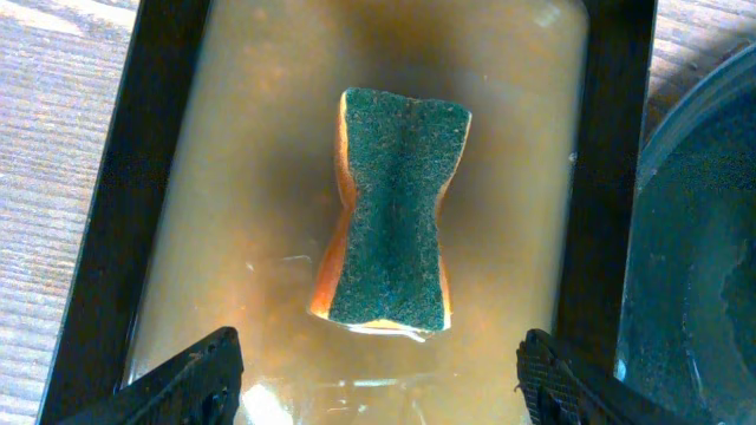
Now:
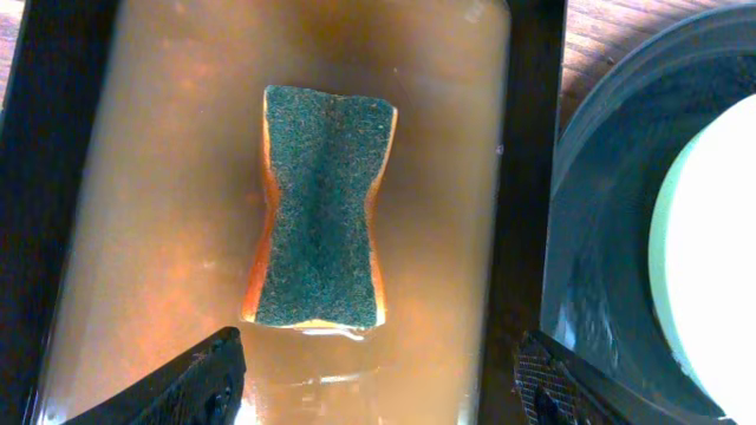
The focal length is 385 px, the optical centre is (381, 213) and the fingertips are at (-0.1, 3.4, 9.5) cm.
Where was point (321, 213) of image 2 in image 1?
[392, 214]
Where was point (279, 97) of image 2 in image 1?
[358, 99]
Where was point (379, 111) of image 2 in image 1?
[455, 115]
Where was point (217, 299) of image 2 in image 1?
[288, 294]
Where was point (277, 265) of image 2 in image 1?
[352, 263]
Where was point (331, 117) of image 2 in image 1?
[406, 120]
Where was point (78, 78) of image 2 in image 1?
[172, 80]
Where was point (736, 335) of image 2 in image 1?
out of view
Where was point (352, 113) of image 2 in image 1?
[427, 117]
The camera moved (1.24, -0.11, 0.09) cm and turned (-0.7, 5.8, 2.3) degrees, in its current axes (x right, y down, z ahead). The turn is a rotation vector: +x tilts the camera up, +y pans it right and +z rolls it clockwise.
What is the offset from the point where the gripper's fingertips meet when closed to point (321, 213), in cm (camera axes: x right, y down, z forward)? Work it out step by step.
Same point in image 1: (392, 214)
Lens distortion: small
With the camera's turn undone = (392, 214) rotated by (0.7, -5.8, -2.3) degrees = (353, 210)
Disparity in x = 353 - 321 = 32 px
Pixels from centre = 353 - 381 = -28 px
Depth = (focal length * move right - pixels from centre * move ahead) / disparity = (385 * 1.24 - (-28) * 0.09) / 32 = (477.4 - (-2.52)) / 32 = 479.92 / 32 = 15.0 cm
Right of the camera = (x - centre x) * depth / focal length = (321 - 381) * 15.0 / 385 = -2.3 cm
Down from the camera = (y - centre y) * depth / focal length = (213 - 213) * 15.0 / 385 = 0.0 cm
Offset = (right, down, depth) - fingertips = (-2.3, 0.0, 15.0) - (-0.1, 3.4, 9.5) = (-2.2, -3.4, 5.5) cm
Between the fingers? no
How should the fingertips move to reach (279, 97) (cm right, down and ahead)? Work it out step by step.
Same point in image 1: (358, 99)
Lens distortion: small
With the camera's turn undone = (358, 99) rotated by (0.7, -5.8, -2.3) degrees = (314, 94)
Disparity in x = 314 - 279 = 35 px
Pixels from centre = 314 - 381 = -67 px
Depth = (focal length * move right - pixels from centre * move ahead) / disparity = (385 * 1.24 - (-67) * 0.09) / 35 = (477.4 - (-6.03)) / 35 = 483.43 / 35 = 13.8 cm
Right of the camera = (x - centre x) * depth / focal length = (279 - 381) * 13.8 / 385 = -3.7 cm
Down from the camera = (y - centre y) * depth / focal length = (97 - 213) * 13.8 / 385 = -4.2 cm
Offset = (right, down, depth) - fingertips = (-3.7, -4.2, 13.8) - (-0.1, 3.4, 9.5) = (-3.6, -7.6, 4.3) cm
Between the fingers? no
